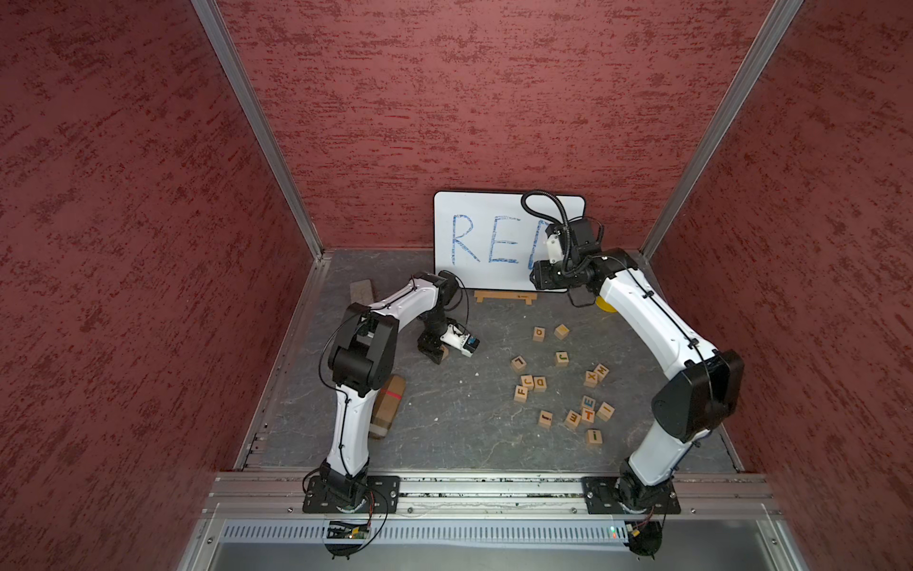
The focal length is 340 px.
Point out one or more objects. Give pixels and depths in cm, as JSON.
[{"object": "wooden board stand", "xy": [480, 295], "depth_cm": 106.0}, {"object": "wooden block letter i front", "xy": [593, 435], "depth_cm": 81.4}, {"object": "wooden block letter F", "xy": [521, 393], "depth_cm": 88.0}, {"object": "wooden block letter D", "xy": [539, 384], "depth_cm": 89.6}, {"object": "wooden block right of T", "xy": [605, 411], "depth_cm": 85.0}, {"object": "brown plaid pencil case", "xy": [384, 412], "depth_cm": 84.2}]
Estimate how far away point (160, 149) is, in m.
0.629
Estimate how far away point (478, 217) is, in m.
0.963
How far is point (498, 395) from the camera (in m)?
0.899
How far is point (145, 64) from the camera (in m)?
0.598
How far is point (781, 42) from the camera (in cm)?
74.3
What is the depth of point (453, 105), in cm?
86.6
